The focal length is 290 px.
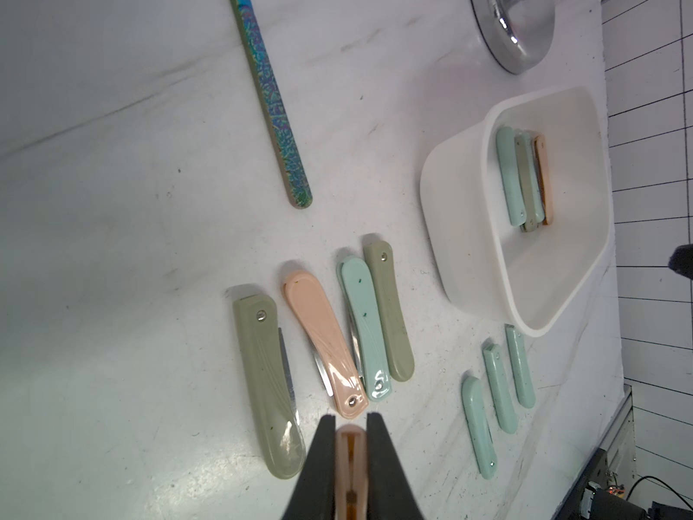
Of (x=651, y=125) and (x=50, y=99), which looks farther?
(x=651, y=125)

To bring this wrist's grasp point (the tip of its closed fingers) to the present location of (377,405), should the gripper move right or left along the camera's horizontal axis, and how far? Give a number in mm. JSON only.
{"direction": "right", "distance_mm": 25}

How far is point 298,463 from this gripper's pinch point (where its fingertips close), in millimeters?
98

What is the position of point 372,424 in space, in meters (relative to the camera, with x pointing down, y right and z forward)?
(0.043, 0.007, 0.081)

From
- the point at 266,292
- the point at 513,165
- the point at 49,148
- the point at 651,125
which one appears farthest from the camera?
the point at 651,125

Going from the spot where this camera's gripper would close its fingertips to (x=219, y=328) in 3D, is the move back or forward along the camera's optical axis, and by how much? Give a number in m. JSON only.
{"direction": "forward", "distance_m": 0.057}

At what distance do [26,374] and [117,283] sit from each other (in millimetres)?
42

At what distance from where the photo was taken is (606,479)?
50.0 cm

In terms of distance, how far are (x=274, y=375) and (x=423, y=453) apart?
0.528ft

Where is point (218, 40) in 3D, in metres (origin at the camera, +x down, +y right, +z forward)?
(-0.109, -0.068, 0.154)

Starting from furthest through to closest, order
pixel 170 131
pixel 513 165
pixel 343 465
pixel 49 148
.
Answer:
pixel 513 165 > pixel 170 131 > pixel 49 148 > pixel 343 465

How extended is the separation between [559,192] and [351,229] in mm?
300

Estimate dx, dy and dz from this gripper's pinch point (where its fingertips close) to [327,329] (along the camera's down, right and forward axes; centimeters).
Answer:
(-1.1, -1.0, 8.6)

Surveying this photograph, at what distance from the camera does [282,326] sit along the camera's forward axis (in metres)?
0.17

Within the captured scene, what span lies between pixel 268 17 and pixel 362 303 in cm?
17.2

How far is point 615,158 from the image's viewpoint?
0.58 m

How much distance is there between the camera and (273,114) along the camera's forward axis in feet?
0.55

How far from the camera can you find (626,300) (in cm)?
58.9

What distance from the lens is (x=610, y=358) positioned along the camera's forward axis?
55.8cm

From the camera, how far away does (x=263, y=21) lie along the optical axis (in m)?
0.17

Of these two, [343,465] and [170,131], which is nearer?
[343,465]

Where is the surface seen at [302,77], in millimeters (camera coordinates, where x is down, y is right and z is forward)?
(-107, -27, 184)

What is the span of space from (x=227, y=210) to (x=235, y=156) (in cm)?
2.9

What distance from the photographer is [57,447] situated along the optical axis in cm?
11.5

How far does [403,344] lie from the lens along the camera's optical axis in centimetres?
21.7

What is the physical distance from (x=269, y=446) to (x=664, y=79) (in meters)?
0.80

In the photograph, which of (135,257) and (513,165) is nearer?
(135,257)
